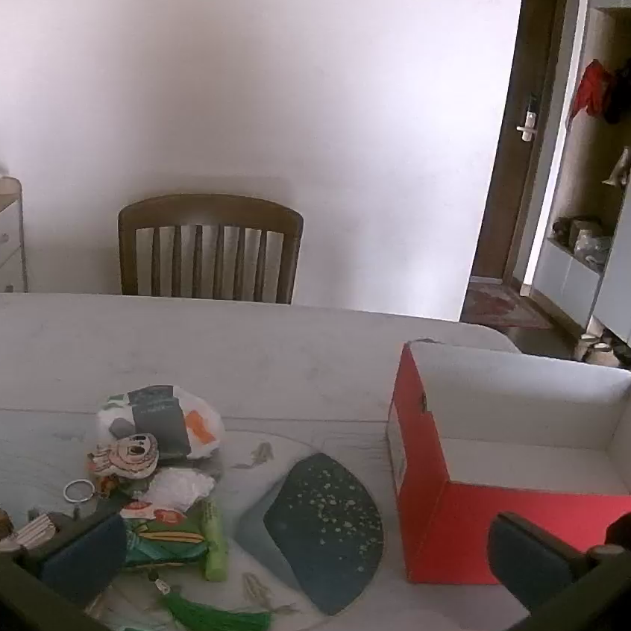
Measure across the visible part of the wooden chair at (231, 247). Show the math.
Actual span ≈ 43.5 cm
Edge pixels: (118, 241), (299, 251)
Span in pixels = √((299 − 118)² + (251 − 241)²) = 181 px
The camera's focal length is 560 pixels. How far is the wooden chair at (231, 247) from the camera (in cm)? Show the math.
Distance = focal length × actual span ÷ span in pixels = 560 × 43.5 ÷ 181 = 134.6 cm
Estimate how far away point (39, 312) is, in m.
0.714
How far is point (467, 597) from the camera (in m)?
0.394
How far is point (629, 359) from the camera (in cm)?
236.4
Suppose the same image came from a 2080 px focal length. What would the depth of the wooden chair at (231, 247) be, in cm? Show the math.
Distance = focal length × actual span ÷ span in pixels = 2080 × 43.5 ÷ 181 = 499.9 cm
